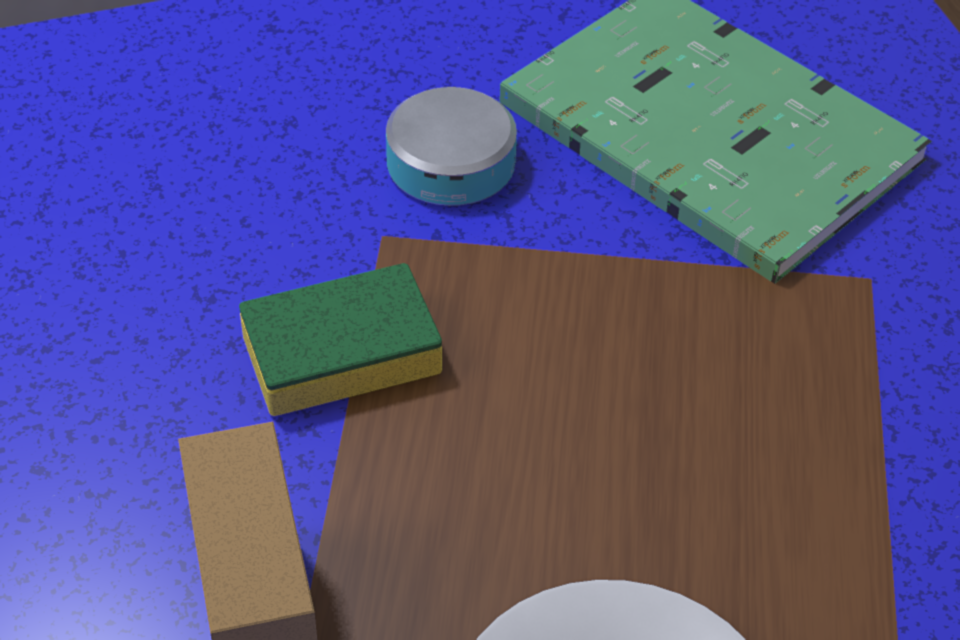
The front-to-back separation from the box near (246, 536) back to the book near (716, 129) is 318 millimetres.
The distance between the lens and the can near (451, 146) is 1074 millimetres.
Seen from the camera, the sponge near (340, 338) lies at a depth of 968 millimetres.
